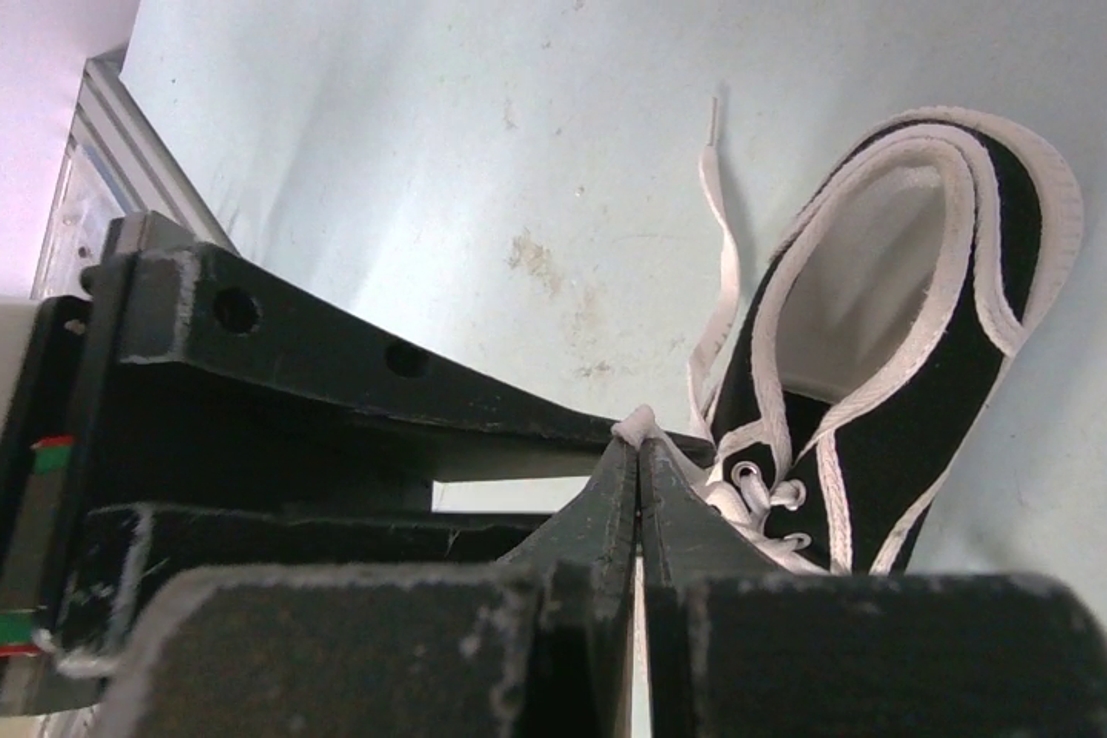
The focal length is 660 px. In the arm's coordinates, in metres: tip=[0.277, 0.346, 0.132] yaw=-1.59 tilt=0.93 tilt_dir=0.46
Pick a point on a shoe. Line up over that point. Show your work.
Shoe: at (837, 475)
Spot straight below the gripper: (810, 391)
Offset right in the picture ~ 0.029 m
Offset up in the picture ~ -0.014 m
Picture right, in the arm's axes = (cos(yaw), sin(yaw)) = (cos(-1.59), sin(-1.59)) = (-0.019, -1.000)
Picture up, in the arm's axes = (-sin(yaw), cos(yaw)) = (1.000, -0.019)
Move = offset right * picture right + offset up * picture up = 0.029 * (-0.019, -1.000) + (-0.014) * (1.000, -0.019) = (-0.015, -0.029) m
Target = tip + move = (0.277, 0.346) + (-0.015, -0.029) = (0.262, 0.317) m
Length of the move = sqrt((-0.015)**2 + (-0.029)**2) = 0.033 m
Lined up to begin with (within 0.02 m)? 0.033 >= 0.02, so no
